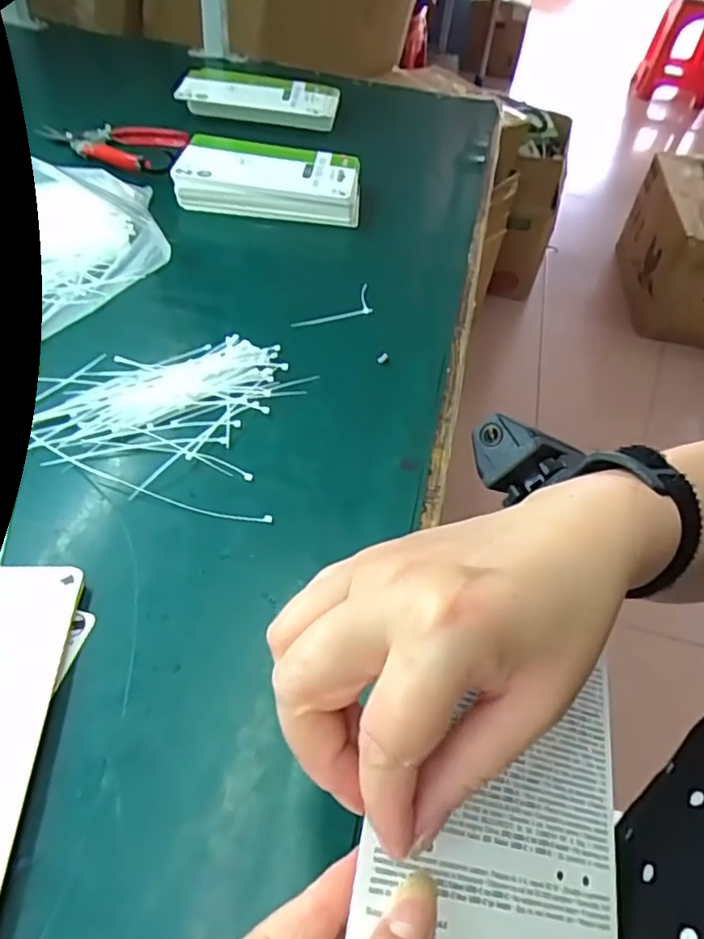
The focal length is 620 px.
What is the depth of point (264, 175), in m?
0.632
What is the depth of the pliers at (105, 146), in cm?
68.2
